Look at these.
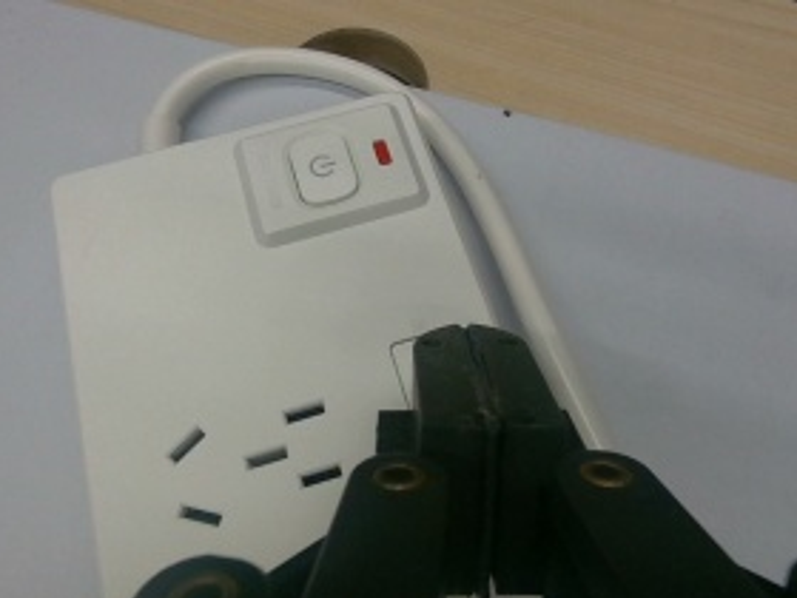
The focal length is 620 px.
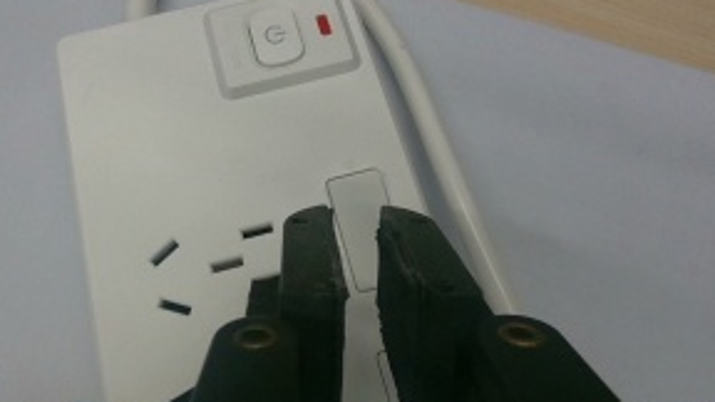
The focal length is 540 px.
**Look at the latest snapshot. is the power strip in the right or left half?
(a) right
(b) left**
(b) left

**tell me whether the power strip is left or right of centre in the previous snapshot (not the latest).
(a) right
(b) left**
(b) left

